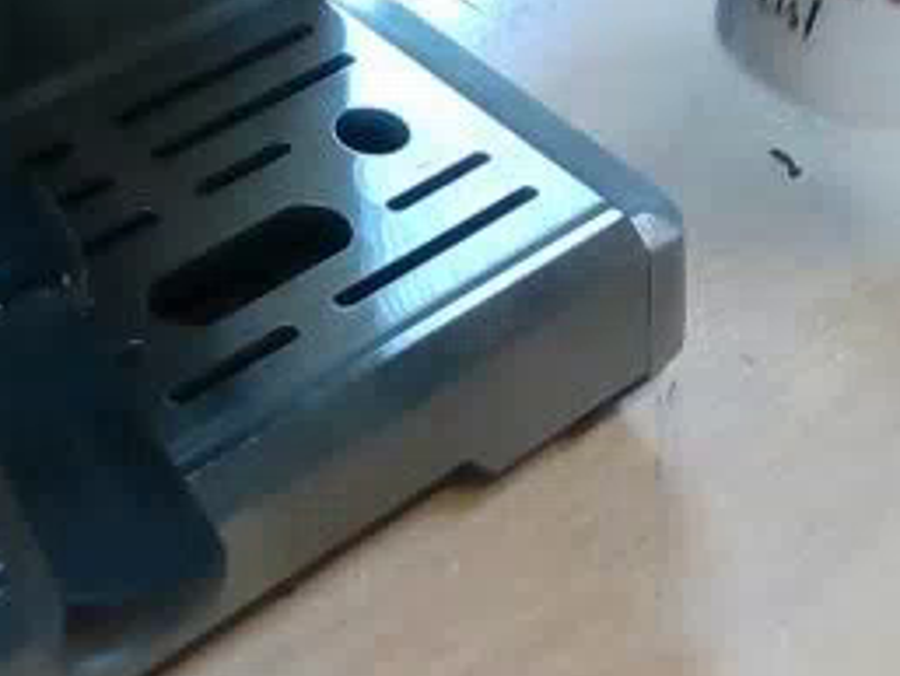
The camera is 37.4 centimeters above the table.
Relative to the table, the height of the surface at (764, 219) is 0.0 centimeters.
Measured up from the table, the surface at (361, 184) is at 5.6 centimeters.
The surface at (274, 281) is 5.4 centimeters above the table.
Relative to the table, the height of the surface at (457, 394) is 4.3 centimeters.
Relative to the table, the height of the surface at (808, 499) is 0.0 centimeters.
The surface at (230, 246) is 5.5 centimeters above the table.
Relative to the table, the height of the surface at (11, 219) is 19.6 centimeters.
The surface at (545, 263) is 5.6 centimeters above the table.
